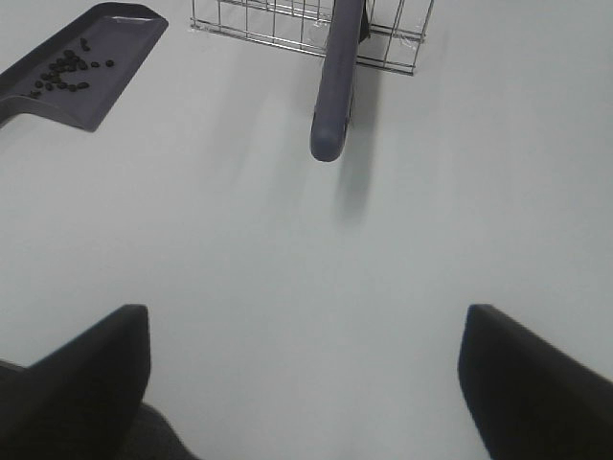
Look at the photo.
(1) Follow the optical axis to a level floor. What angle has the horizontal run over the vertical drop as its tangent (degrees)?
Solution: 36
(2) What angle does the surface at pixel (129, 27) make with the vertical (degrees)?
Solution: 90
